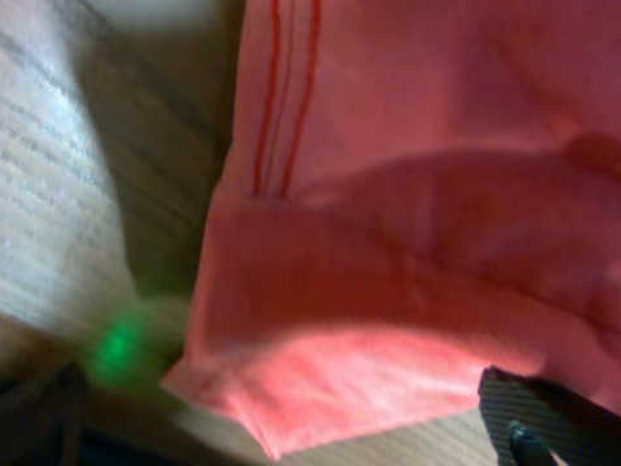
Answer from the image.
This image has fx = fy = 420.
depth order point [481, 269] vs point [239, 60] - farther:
point [481, 269]
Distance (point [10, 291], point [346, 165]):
4 in
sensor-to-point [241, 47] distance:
3 in
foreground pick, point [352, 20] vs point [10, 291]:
point [352, 20]
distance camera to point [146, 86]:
3 in
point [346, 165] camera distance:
4 in
